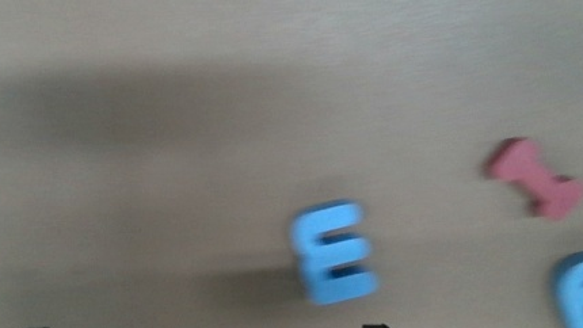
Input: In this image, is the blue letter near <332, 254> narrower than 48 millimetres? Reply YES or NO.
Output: YES
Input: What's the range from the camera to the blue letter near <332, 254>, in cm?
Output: 19.5 centimetres
